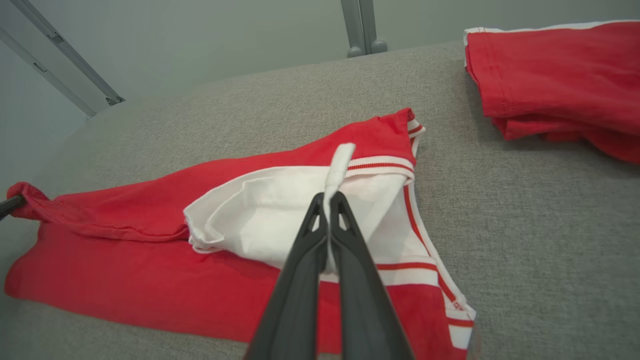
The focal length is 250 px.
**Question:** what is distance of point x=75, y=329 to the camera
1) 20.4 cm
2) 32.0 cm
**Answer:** 1) 20.4 cm

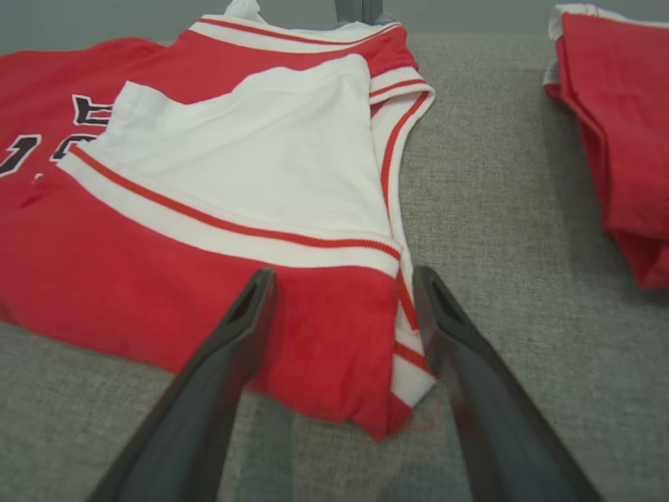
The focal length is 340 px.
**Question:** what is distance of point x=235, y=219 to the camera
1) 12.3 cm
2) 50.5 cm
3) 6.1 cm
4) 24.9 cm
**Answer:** 1) 12.3 cm

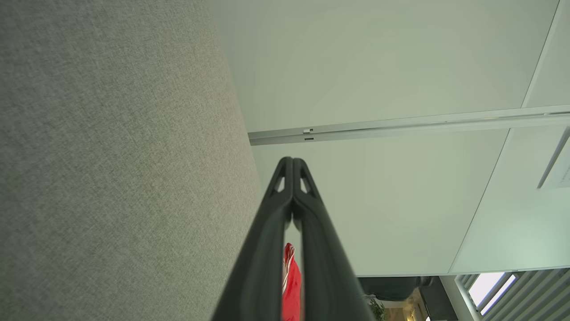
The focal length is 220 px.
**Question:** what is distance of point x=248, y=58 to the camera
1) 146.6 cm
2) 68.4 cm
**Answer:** 2) 68.4 cm

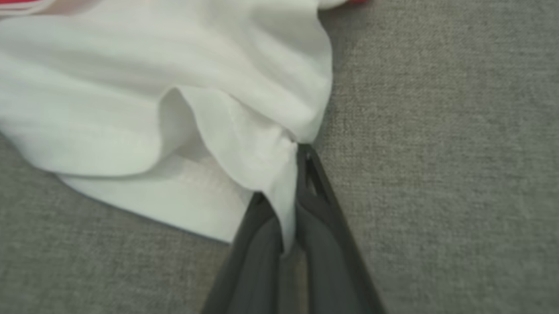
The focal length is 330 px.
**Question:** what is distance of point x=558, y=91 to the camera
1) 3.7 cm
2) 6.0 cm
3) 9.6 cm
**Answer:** 3) 9.6 cm

